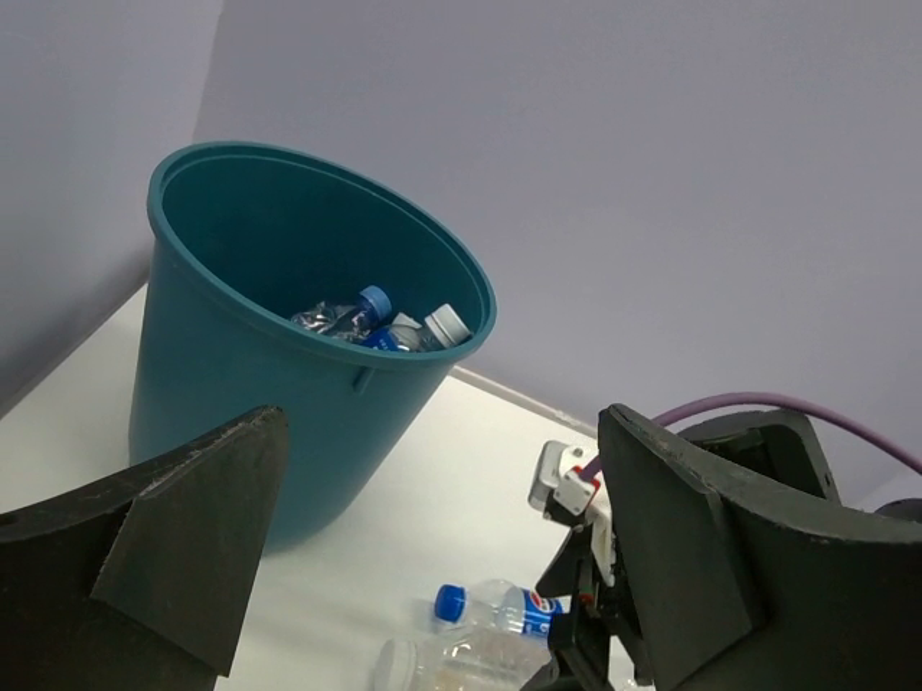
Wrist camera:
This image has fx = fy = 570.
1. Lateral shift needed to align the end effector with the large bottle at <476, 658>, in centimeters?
Estimate: 1.6 cm to the right.
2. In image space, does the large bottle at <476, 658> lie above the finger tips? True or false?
False.
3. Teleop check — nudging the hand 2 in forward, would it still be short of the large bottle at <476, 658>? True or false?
false
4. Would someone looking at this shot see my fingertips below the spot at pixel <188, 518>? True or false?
False.
